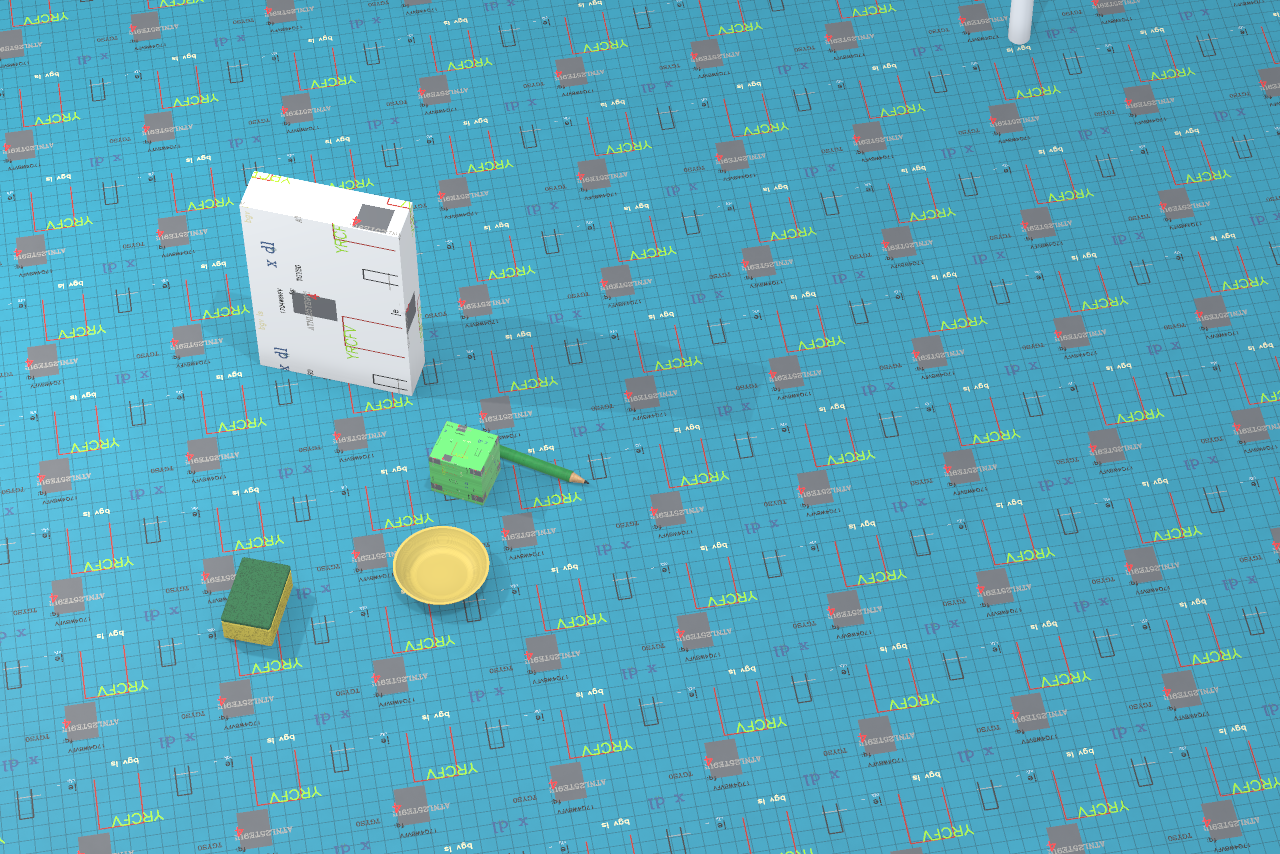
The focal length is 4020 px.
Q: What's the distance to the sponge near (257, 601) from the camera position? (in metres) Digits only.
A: 4.54
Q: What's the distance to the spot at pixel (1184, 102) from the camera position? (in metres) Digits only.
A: 5.04
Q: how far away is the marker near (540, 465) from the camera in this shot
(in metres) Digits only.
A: 4.69
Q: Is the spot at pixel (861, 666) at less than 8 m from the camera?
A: yes
